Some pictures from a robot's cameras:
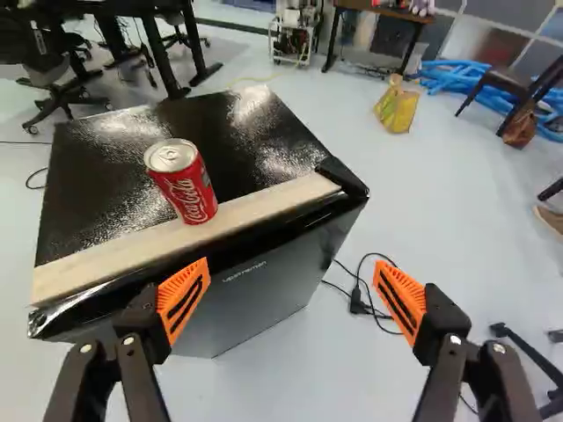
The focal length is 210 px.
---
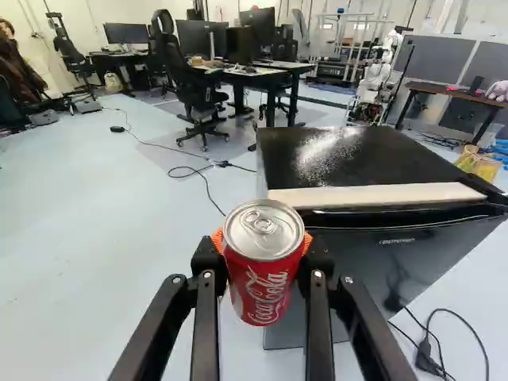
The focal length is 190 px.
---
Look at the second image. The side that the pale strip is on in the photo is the right.
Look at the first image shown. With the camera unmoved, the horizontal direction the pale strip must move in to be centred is right.
